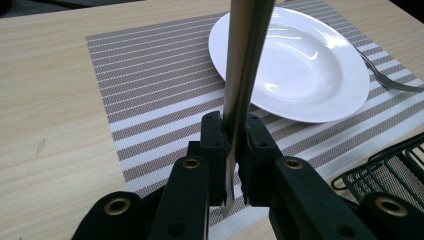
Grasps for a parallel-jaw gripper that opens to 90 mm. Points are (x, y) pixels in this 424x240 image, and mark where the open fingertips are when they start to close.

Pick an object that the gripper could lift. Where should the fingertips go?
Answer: [[326, 204], [345, 160]]

